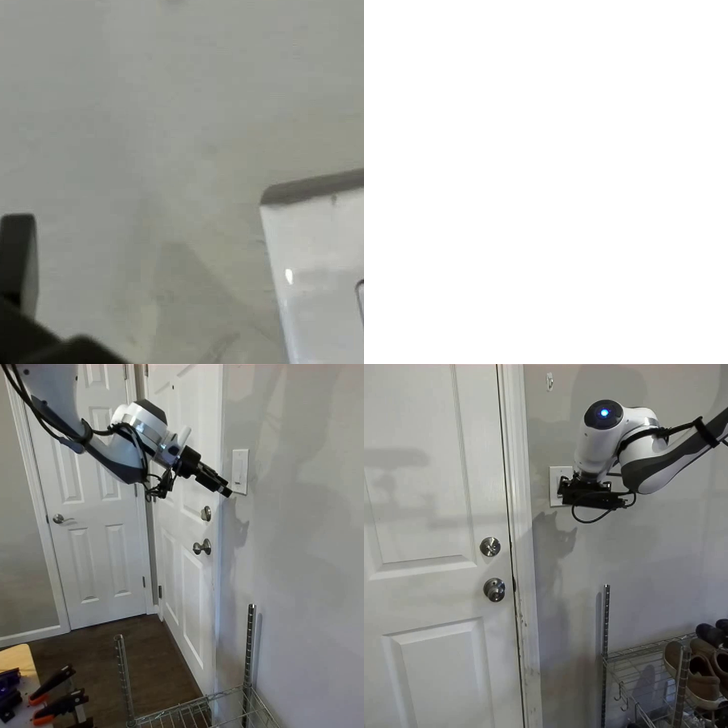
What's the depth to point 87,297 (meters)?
Estimated at 0.234 meters.
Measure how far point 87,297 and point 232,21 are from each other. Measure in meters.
It's about 0.104 meters.
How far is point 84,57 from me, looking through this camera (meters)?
About 0.246 meters.
